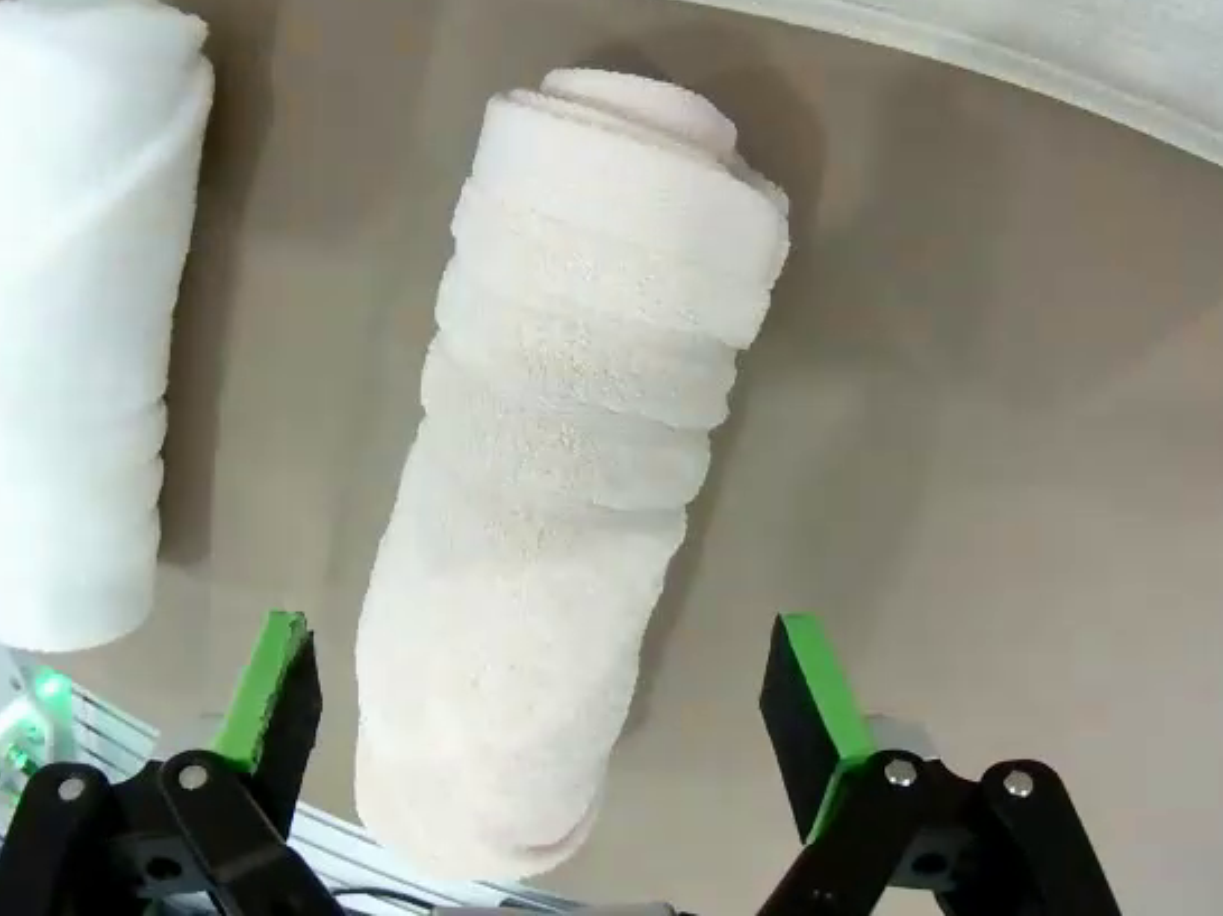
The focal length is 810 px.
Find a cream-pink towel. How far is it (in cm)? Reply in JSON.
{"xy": [574, 491], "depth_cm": 16.5}
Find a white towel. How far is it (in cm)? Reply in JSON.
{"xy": [70, 312], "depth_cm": 19.7}
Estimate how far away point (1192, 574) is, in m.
0.197
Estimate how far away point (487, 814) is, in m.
0.191
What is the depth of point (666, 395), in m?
0.162
